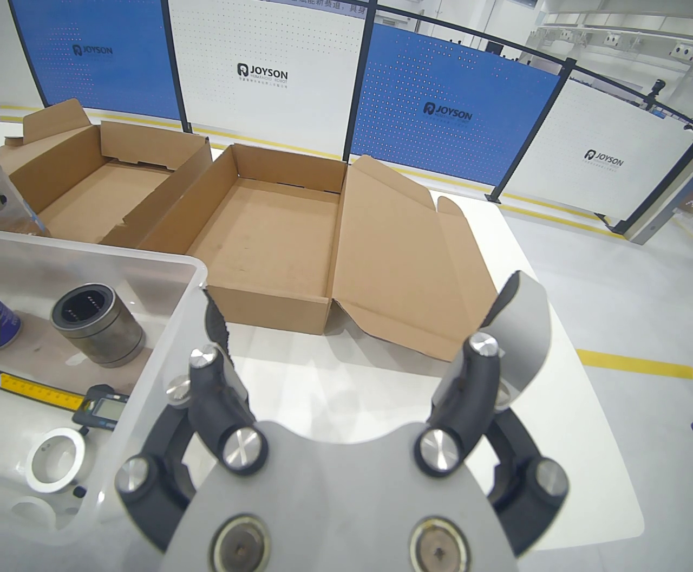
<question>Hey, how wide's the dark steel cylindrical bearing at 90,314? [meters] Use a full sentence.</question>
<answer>The physical width of the dark steel cylindrical bearing at 90,314 comes out to 0.051 meters.</answer>
